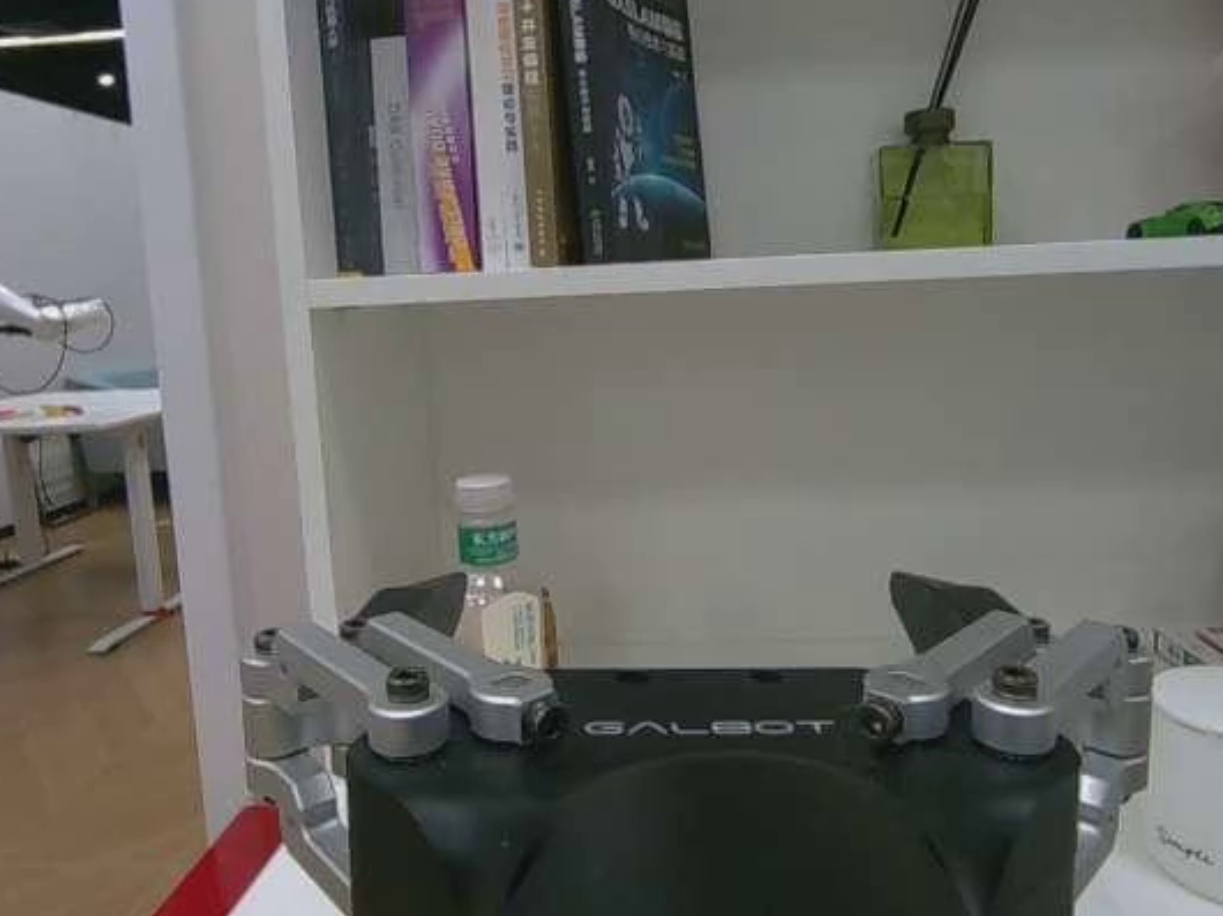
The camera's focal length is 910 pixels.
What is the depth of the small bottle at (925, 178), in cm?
73.3
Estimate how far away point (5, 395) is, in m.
4.308
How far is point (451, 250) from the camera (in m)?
0.641
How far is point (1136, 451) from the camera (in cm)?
79.2
